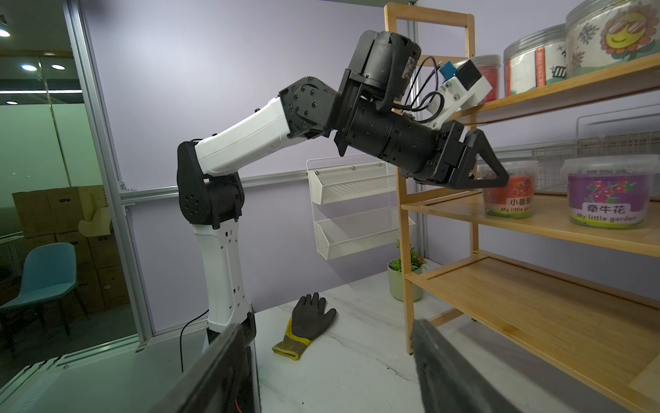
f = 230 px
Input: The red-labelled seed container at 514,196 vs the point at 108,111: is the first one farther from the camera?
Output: no
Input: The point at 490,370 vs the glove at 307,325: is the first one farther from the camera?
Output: no
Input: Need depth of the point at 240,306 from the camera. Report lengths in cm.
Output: 44.1 centimetres
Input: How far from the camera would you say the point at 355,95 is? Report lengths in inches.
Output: 10.8 inches
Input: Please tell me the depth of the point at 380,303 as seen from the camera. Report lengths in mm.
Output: 713 millimetres
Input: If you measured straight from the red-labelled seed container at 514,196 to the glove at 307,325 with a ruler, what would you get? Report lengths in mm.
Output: 547 millimetres
